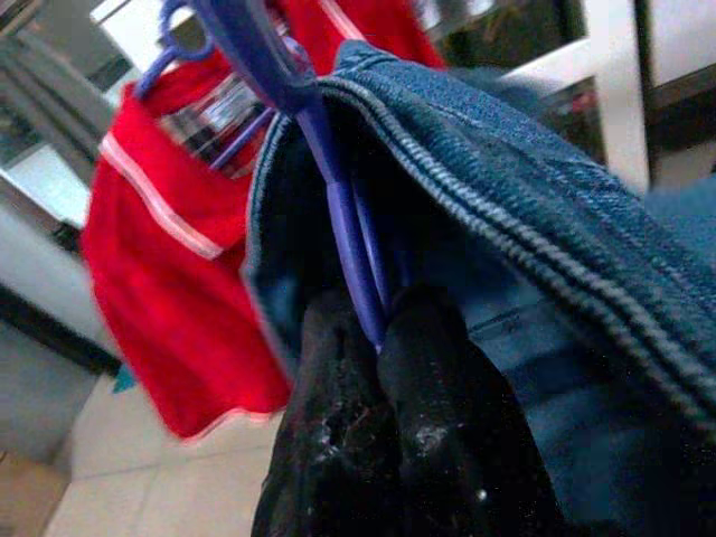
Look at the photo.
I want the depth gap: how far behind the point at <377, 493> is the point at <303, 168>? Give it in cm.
4.2

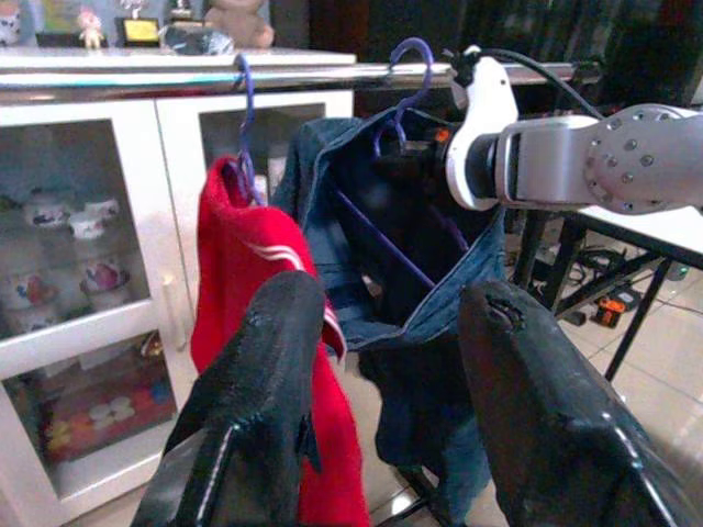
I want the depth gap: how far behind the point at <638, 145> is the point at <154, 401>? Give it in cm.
71.3

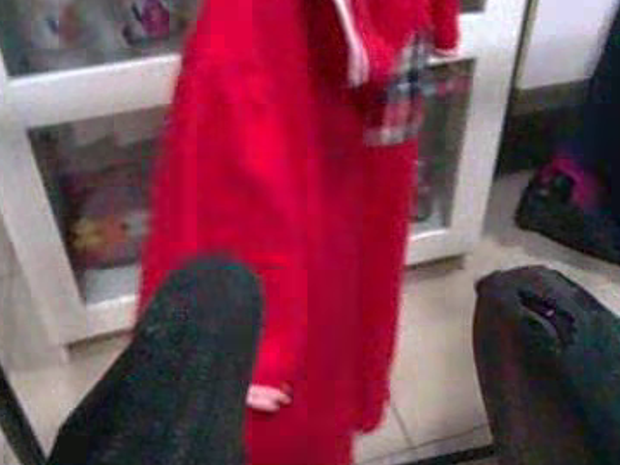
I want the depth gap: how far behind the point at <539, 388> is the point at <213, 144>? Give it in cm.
22.3

